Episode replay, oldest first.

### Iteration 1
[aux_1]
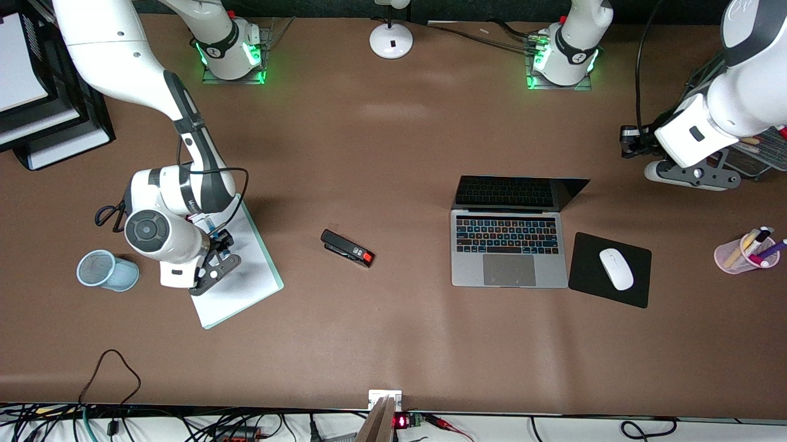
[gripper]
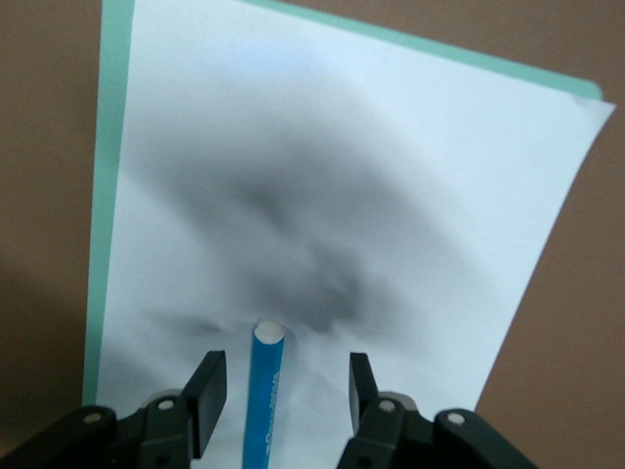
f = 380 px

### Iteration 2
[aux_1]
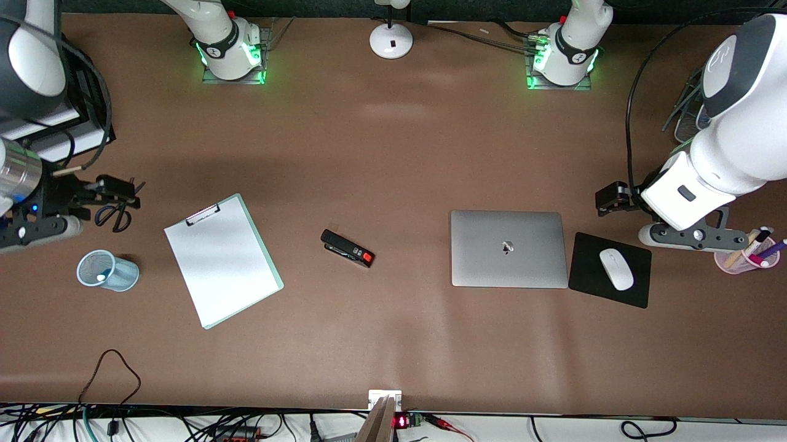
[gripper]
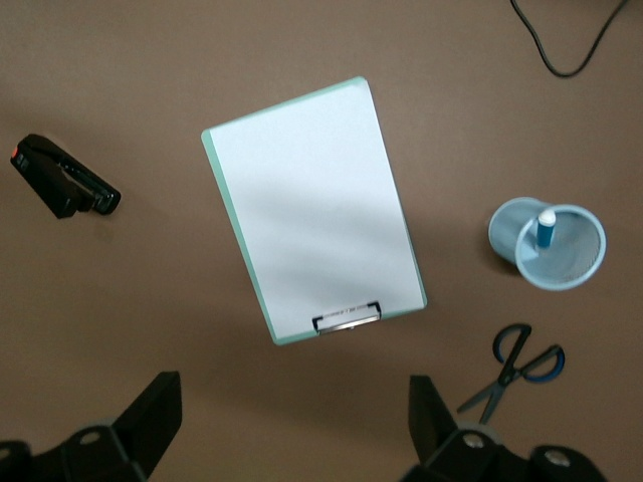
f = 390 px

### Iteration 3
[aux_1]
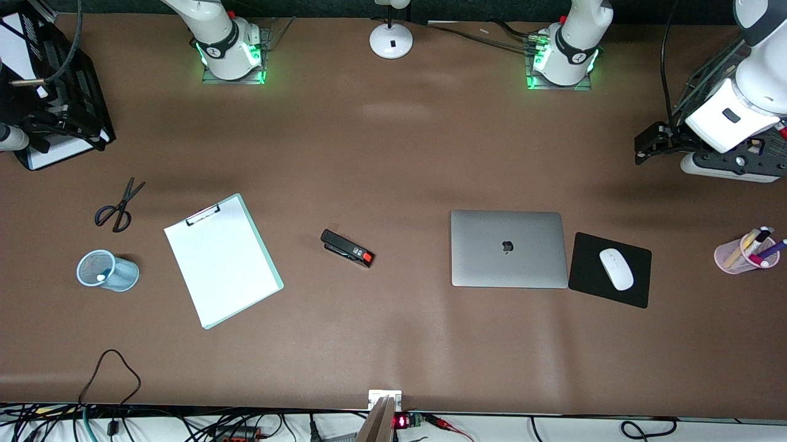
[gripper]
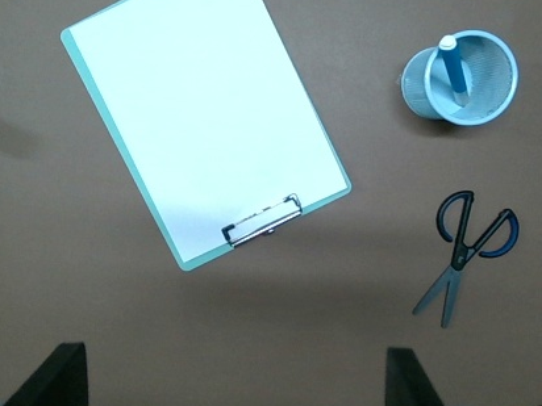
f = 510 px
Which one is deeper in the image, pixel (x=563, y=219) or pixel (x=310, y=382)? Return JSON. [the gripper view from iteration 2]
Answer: {"answer": "pixel (x=310, y=382)"}
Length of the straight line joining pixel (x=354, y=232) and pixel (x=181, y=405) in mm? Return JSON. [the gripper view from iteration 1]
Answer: {"answer_mm": 108}
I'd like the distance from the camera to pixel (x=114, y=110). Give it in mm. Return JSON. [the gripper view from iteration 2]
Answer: {"answer_mm": 513}
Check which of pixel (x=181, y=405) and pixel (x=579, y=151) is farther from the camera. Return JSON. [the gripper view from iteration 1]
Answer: {"answer": "pixel (x=579, y=151)"}
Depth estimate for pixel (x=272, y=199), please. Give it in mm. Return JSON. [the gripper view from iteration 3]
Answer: {"answer_mm": 587}
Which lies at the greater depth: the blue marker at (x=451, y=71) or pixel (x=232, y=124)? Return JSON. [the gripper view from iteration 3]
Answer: {"answer": "pixel (x=232, y=124)"}
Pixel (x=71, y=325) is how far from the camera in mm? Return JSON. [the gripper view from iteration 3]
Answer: {"answer_mm": 616}
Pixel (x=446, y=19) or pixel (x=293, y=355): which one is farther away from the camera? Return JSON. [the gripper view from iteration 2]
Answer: {"answer": "pixel (x=293, y=355)"}
